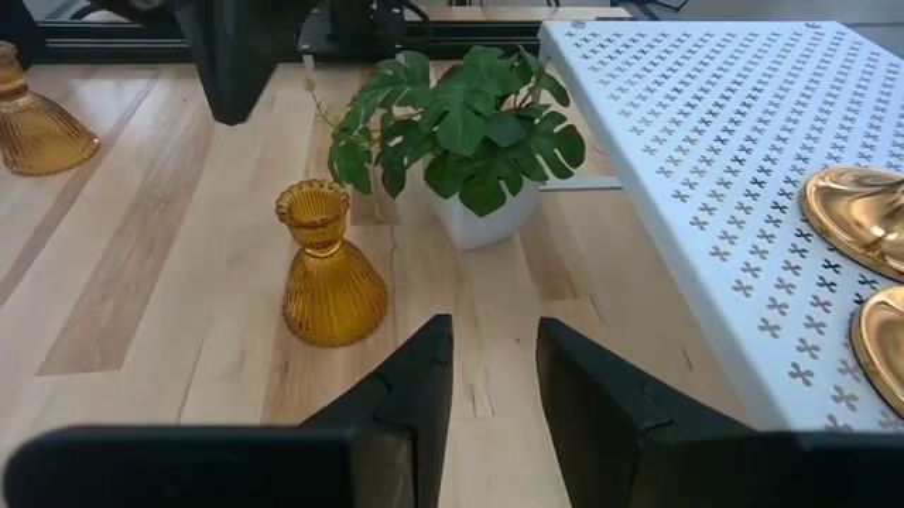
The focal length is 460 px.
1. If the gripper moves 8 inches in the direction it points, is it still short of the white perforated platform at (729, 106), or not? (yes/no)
no
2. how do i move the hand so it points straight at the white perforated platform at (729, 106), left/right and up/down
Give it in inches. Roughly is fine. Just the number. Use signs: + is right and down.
+5, -2
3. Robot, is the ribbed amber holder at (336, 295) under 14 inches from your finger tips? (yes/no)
yes
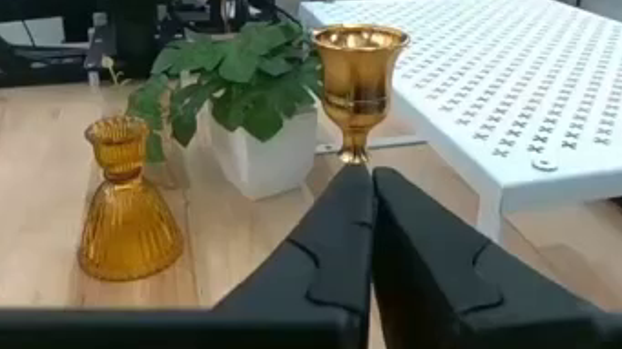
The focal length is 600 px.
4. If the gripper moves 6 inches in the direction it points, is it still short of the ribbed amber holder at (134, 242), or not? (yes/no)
yes
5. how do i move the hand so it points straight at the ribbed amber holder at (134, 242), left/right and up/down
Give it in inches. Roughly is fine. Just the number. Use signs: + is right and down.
-5, +7
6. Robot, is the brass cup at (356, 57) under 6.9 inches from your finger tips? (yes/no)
yes
